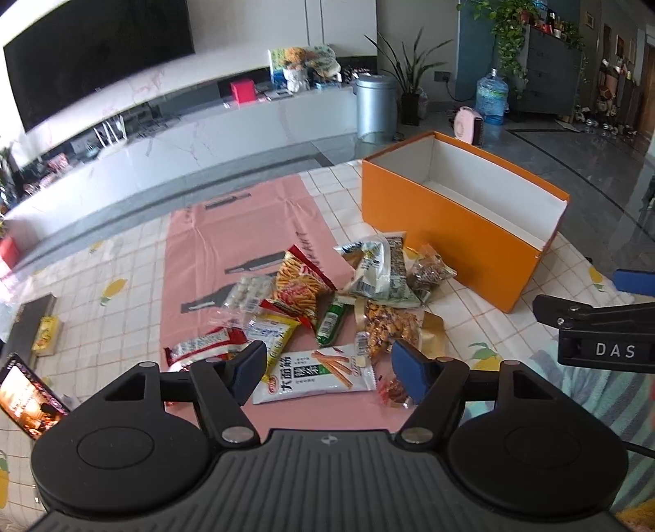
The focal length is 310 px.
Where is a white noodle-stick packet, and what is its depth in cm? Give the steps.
Location: (315, 375)
Endpoints: (269, 378), (370, 366)
Size in pixels = sqrt((370 - 269)^2 + (378 - 366)^2) = 102 px
Actual size ≈ 11.4 cm
Distance = focal length * actual size / size in pixels = 310 * 11.4 / 102 = 34.6 cm
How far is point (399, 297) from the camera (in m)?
0.37
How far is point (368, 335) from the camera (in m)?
0.35
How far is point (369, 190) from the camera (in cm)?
46.5
